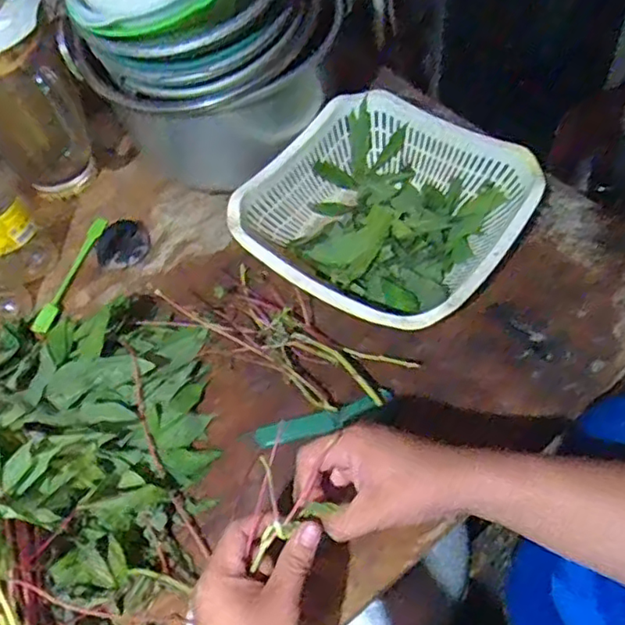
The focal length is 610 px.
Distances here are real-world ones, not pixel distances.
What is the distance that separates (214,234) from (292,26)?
26.2 cm

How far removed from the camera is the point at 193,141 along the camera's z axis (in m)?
0.74

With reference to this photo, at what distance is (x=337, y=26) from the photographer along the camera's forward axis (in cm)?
74.1

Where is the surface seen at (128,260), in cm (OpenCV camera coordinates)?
(-22.8, -6.5, 75.9)

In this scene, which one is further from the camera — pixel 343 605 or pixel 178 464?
pixel 178 464

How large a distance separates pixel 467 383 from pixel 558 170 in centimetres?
66.6

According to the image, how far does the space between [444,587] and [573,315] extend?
44.2 centimetres

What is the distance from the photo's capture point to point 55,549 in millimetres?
516

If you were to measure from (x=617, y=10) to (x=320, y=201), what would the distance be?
372 mm

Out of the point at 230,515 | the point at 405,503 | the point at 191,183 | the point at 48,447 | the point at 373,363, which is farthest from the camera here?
the point at 191,183

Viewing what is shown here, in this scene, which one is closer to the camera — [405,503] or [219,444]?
[405,503]

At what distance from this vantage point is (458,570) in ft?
2.80

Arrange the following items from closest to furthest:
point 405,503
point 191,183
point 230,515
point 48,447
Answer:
point 405,503
point 48,447
point 230,515
point 191,183

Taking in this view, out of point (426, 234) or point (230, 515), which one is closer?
point (230, 515)

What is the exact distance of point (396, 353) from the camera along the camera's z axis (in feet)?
2.18

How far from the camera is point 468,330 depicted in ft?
2.21

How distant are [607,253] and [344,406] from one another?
35.7 centimetres

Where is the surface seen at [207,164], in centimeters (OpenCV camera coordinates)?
(-13.2, -18.6, 76.7)

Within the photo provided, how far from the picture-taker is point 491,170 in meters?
0.71

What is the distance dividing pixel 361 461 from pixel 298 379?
7.39 inches

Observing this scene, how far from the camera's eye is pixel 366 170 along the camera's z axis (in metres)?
0.79

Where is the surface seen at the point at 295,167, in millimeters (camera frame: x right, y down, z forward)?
(-21, -178, 750)

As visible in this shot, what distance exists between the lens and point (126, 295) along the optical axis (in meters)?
0.74
